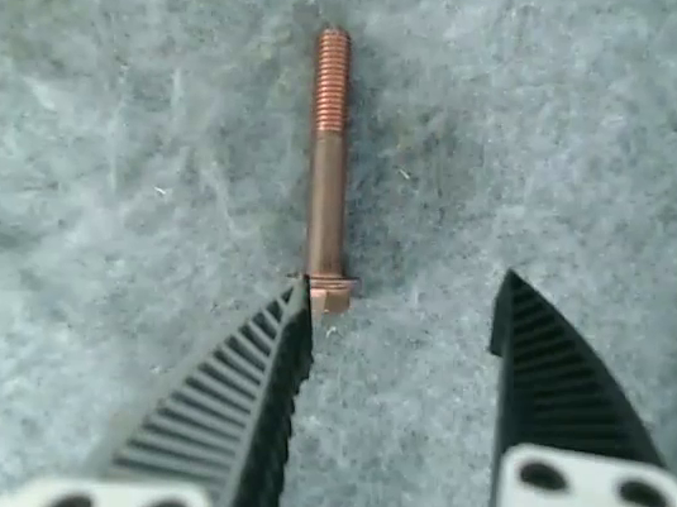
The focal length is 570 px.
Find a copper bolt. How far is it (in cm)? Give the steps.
Position in the image: (327, 166)
Endpoints: (327, 28), (330, 311)
Span in the image = √((330 - 327)² + (311 - 28)²) = 283 px
True span ≈ 6.9 cm
Depth = focal length · true span / span in the image = 570 · 6.9 / 283 = 13.9 cm
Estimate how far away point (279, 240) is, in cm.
15.3
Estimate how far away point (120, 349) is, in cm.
15.8
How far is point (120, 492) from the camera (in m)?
0.07
